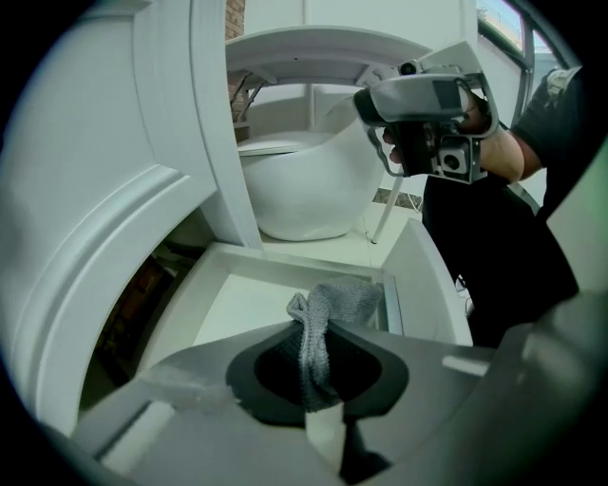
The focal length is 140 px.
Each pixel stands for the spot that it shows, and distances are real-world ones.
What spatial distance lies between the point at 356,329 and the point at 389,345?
0.090 ft

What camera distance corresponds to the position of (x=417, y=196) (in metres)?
0.851

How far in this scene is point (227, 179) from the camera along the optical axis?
0.478ft

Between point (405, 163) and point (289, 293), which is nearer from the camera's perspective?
point (405, 163)

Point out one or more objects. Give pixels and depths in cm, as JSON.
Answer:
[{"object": "cloth", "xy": [335, 302], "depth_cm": 11.4}, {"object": "drawer", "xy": [252, 298], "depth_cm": 19.1}]

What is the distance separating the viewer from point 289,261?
0.560ft

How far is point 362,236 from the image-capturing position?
0.715 m

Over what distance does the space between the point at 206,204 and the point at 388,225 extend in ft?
2.876

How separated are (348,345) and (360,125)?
526mm

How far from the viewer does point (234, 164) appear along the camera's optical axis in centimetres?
15.0

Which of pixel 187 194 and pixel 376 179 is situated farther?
pixel 376 179

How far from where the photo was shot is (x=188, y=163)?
92mm

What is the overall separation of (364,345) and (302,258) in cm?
12.1

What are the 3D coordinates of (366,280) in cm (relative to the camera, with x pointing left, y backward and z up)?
(-6.9, -15.8, -4.2)

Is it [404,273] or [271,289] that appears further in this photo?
[271,289]

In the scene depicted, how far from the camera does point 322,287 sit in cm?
11.5

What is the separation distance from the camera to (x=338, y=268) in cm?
16.5

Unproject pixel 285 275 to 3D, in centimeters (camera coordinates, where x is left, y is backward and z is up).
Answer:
(2.8, -18.7, -4.1)
